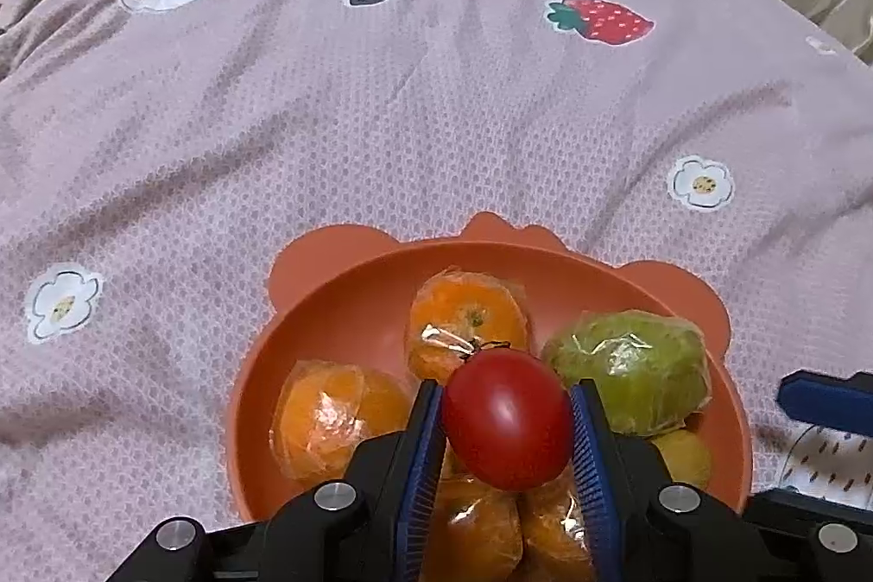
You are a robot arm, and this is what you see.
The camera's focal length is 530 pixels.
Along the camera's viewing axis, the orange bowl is 0.163m out.
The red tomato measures 0.027m across.
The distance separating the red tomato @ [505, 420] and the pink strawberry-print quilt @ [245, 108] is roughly 0.181m.
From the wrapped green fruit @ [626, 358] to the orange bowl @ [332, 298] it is 0.092m.
